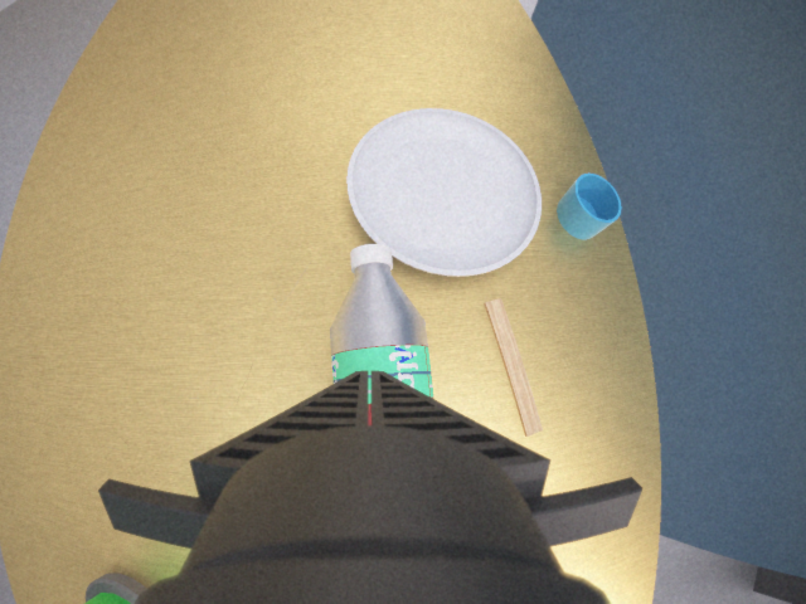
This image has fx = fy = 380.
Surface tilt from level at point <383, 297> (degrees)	31°
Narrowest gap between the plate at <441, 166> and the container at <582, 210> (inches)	1.0 inches
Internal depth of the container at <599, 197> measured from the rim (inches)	1.4 inches
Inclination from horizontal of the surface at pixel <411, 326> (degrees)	37°
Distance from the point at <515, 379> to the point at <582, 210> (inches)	6.1 inches
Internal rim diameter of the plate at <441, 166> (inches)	6.5 inches
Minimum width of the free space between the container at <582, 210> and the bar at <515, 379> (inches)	4.1 inches
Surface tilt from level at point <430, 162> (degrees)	0°
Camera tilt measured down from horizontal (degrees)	74°
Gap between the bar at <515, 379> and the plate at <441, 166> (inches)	0.9 inches
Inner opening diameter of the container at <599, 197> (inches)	1.8 inches
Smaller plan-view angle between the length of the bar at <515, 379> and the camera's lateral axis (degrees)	73°
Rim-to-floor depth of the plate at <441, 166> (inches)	0.7 inches
